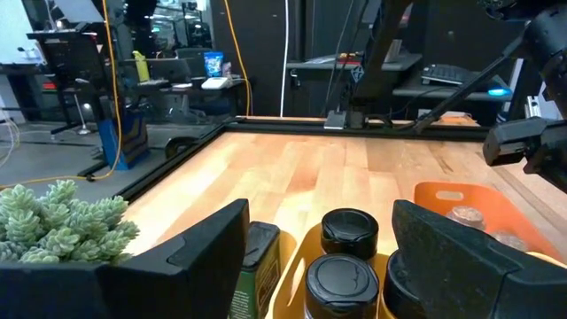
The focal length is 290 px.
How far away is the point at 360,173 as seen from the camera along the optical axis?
1.803 ft

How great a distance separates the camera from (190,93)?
2.21 metres

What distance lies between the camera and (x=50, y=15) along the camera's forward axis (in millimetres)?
2835

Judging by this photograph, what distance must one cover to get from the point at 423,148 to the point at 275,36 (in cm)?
201.8

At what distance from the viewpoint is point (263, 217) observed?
422 mm

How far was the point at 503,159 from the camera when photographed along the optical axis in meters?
0.26

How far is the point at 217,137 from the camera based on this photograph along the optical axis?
0.77 metres

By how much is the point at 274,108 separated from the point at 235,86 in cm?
39.5

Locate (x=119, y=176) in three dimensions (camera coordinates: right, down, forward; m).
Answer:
(-1.486, 0.126, 2.539)

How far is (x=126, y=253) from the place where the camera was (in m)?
0.23

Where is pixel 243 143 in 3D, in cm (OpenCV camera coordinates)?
(-10.7, -4.7, 72.0)

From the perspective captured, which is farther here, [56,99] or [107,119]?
[56,99]

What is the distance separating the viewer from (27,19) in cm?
314.5

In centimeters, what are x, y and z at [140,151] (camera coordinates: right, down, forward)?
(-146.1, -11.5, 286.6)

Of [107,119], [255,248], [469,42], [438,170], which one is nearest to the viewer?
[255,248]

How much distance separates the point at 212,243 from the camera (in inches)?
2.79

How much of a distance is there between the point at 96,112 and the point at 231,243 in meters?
2.87

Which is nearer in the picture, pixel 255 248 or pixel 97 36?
pixel 255 248

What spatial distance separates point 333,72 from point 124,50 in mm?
2959

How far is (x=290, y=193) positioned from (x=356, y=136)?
0.34 m

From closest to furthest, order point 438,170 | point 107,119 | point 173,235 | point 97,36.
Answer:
point 173,235
point 438,170
point 97,36
point 107,119

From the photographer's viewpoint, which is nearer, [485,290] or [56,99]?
[485,290]

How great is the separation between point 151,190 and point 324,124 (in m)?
0.47
